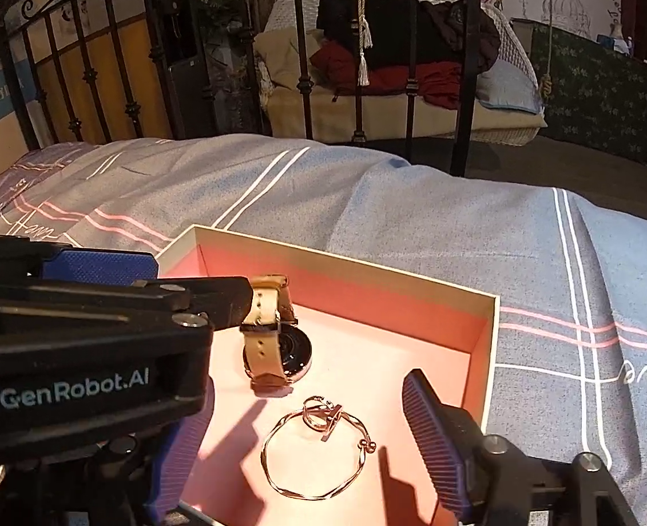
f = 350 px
Compute the depth of pixel (16, 163) in camera coordinates. The camera is 57.0 cm from pixel (16, 163).
distance camera pixel (305, 442) 16.0 cm.
camera to pixel (584, 203) longer than camera to pixel (299, 249)? Answer yes or no. yes
